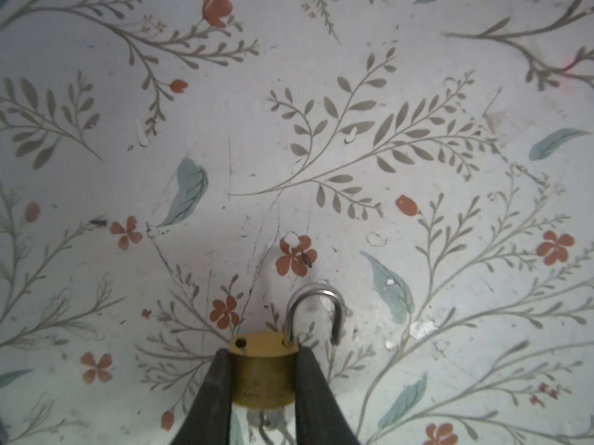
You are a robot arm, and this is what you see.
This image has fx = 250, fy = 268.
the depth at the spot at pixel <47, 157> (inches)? 3.4 in
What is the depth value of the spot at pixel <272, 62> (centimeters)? 9.5 cm
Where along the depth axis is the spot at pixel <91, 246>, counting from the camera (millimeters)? 91 mm
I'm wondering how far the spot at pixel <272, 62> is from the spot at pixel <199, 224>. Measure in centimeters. 6.6 cm
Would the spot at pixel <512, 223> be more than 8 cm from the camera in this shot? yes
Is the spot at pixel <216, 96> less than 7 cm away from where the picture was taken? no
